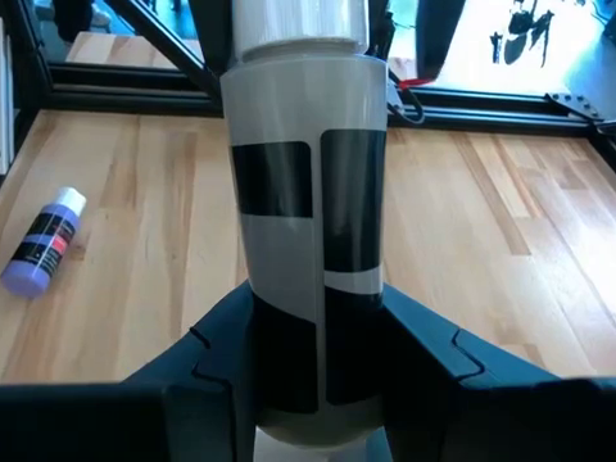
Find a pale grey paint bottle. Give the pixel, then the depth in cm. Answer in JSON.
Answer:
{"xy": [307, 193], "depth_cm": 7.5}

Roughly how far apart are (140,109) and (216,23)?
1.509ft

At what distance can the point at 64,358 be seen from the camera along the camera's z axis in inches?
11.87

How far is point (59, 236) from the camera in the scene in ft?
1.104

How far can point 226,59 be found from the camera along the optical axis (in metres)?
0.080

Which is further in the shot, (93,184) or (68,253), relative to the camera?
(93,184)

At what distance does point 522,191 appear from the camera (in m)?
0.511

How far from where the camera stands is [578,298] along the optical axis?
0.421 metres

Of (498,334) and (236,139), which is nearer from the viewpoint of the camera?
(236,139)

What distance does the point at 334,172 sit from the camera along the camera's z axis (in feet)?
0.245

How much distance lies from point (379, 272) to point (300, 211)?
23 millimetres

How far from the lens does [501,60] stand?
7.198 feet

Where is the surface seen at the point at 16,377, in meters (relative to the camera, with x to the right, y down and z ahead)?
(-0.210, 0.106, 0.287)

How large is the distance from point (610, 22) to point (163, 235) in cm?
375.4

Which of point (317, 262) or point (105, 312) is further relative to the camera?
point (105, 312)

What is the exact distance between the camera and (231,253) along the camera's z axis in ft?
1.269

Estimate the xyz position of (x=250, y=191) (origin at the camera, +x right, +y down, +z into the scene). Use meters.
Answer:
(-0.011, -0.007, 0.078)

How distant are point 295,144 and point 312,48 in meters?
0.017
